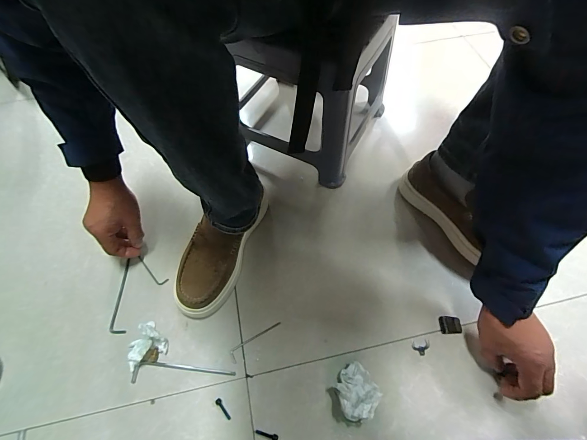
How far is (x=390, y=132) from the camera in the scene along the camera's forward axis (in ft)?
2.45

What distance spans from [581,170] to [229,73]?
0.34m

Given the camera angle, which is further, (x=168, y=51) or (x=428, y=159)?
(x=428, y=159)

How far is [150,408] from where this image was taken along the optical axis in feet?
1.52

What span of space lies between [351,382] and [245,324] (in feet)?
0.64

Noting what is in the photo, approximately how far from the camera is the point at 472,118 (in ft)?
1.59

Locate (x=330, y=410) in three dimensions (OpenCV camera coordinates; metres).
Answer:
(0.056, 0.289, 0.463)

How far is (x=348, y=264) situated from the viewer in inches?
22.50

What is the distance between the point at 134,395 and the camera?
0.47 m

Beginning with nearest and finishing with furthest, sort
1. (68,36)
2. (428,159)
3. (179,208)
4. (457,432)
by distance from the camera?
(68,36) → (457,432) → (428,159) → (179,208)

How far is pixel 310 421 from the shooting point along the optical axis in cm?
45.6

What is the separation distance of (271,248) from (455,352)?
1.192ft

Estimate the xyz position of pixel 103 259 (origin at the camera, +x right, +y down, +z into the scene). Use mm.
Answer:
(-364, 75, 587)

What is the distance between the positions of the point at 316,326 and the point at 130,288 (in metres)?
0.34

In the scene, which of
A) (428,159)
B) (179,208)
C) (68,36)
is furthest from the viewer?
(179,208)

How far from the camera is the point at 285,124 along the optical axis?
794mm

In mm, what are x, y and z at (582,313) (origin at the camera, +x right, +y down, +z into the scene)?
(495, 161, 524)

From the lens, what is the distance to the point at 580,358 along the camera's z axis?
486mm

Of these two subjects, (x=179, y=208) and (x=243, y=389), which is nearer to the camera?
(x=243, y=389)

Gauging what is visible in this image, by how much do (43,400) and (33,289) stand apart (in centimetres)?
19.9

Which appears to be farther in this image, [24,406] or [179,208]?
[179,208]

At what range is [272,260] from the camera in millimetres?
589

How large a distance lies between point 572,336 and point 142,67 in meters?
0.70
